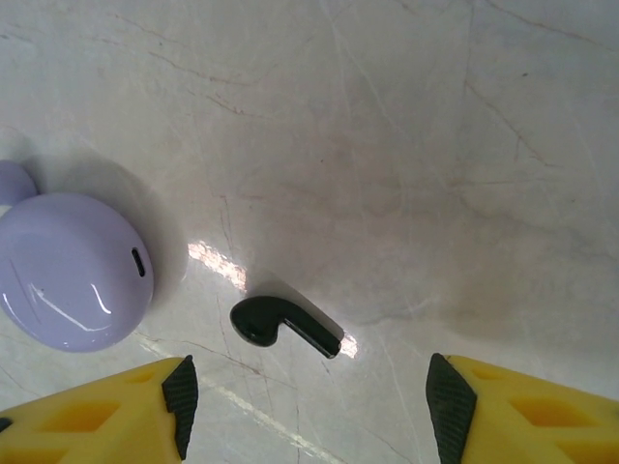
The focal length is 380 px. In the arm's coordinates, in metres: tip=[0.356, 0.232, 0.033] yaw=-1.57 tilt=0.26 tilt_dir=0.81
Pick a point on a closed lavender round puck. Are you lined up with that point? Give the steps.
Closed lavender round puck: at (73, 272)
Going straight down, the gripper lands at: (322, 338)
Gap right in the image ≈ -0.067 m
Gap up in the image ≈ 0.022 m
Image right, in the arm's axes = (cos(yaw), sin(yaw)) = (cos(-1.57), sin(-1.57)) = (0.001, -1.000)
Image up, in the arm's axes = (-sin(yaw), cos(yaw)) = (1.000, 0.001)
Move = gap right * image right + gap up * image up = -0.067 * (0.001, -1.000) + 0.022 * (1.000, 0.001) = (0.022, 0.067) m
New position = tip + move = (0.356, 0.232) + (0.022, 0.067) = (0.378, 0.299) m
Distance to move = sqrt(0.022^2 + 0.067^2) = 0.071 m
Lined up (within 0.02 m)? 0.071 >= 0.02, so no
